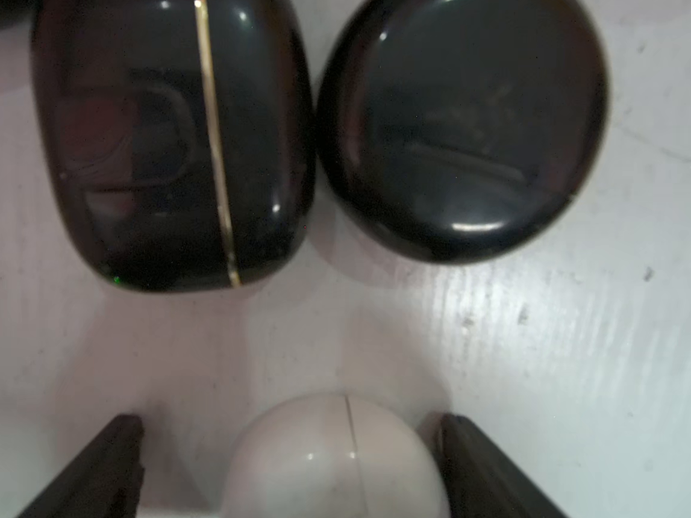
fingertip-to-white earphone case at (333, 480) lateral offset: Right 0.3 in.
